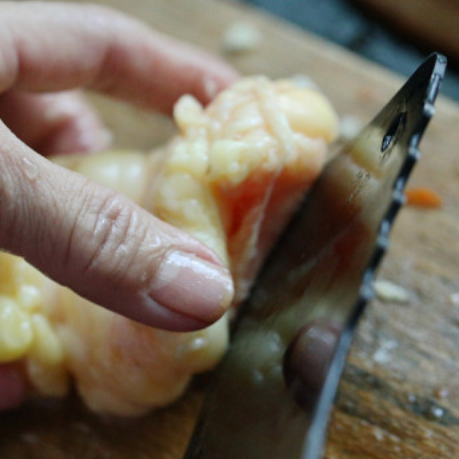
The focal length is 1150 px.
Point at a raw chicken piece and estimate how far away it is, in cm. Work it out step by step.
Pixel: (183, 190)
Opposite edges: (23, 366), (322, 96)
Span in pixels = √((322 - 23)² + (366 - 96)²) = 403 px
True span ≈ 9.5 cm
Distance from the camera = focal length · true span / span in pixels = 1150 · 9.5 / 403 = 27.1 cm
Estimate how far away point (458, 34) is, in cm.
35.7
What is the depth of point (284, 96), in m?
0.271
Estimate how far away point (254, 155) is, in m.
0.258
